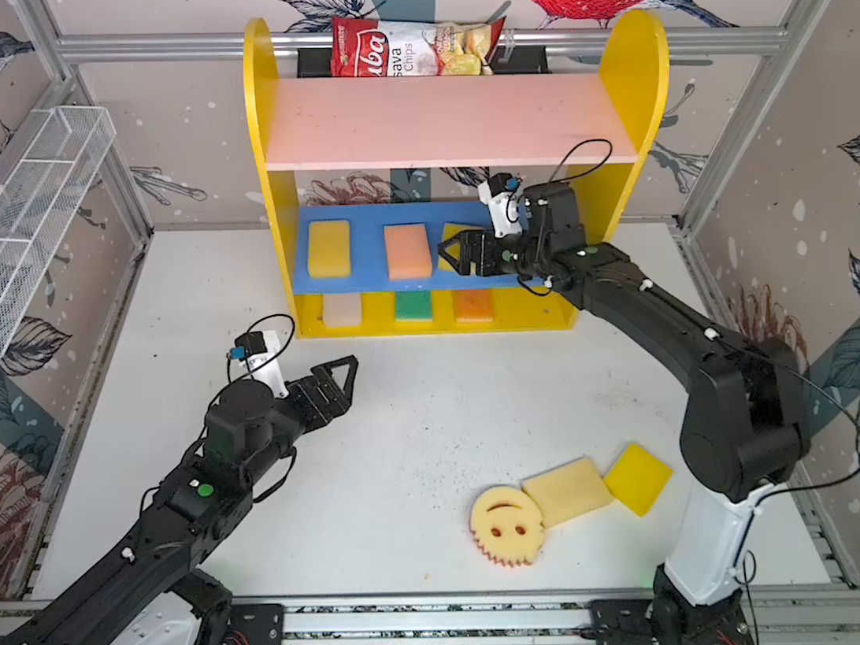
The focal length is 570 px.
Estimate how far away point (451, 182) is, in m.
1.200
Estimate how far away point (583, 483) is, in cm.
86.5
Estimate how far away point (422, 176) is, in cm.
119.9
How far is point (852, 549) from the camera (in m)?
0.852
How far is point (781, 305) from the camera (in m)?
0.988
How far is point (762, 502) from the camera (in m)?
0.544
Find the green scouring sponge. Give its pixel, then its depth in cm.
(412, 305), 106.7 cm
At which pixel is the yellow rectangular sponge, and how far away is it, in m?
(329, 248), 0.976 m
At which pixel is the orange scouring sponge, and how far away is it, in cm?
(473, 305), 106.2 cm
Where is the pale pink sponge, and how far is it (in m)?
(341, 309), 1.048 m
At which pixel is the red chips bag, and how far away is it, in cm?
(360, 47), 87.5 cm
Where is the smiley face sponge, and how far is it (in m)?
(508, 525), 0.814 m
